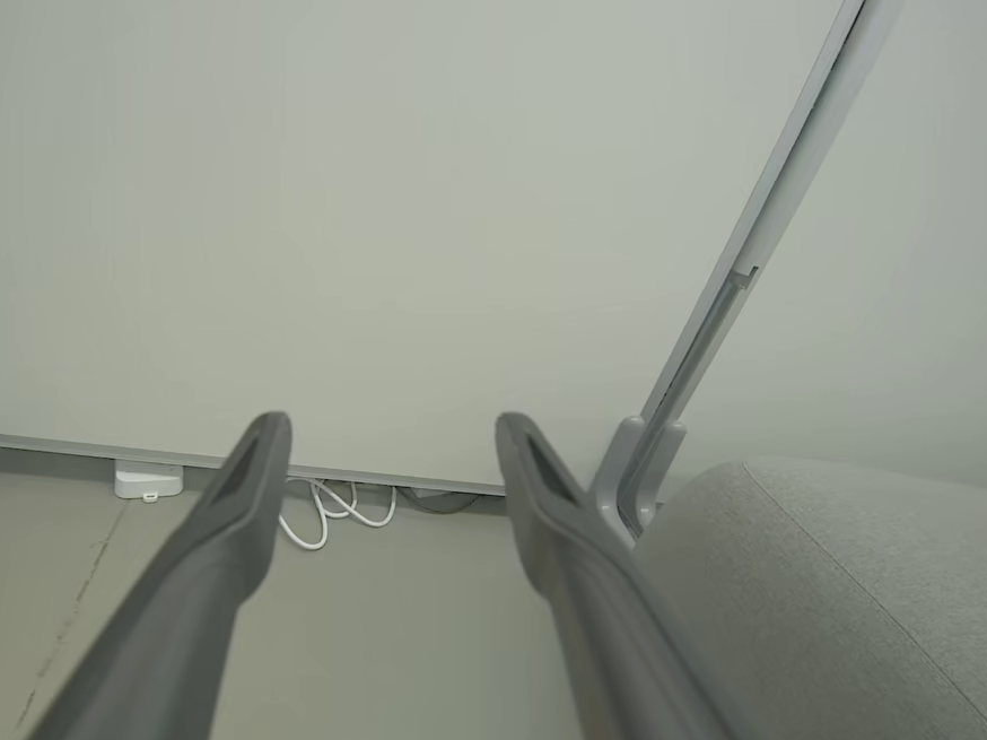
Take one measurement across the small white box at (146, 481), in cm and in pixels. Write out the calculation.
Actual size ≈ 9.3 cm
Edges: (114, 479), (182, 485)
Size in pixels = √((182 − 114)² + (485 − 479)²) = 68 px
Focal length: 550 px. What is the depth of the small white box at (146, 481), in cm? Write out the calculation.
Distance = focal length × actual size ÷ size in pixels = 550 × 9.3 ÷ 68 = 75.2 cm
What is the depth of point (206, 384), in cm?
72.3
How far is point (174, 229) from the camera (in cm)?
62.1
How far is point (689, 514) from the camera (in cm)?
60.8
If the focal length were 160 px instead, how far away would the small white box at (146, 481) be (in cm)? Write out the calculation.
Distance = focal length × actual size ÷ size in pixels = 160 × 9.3 ÷ 68 = 21.9 cm
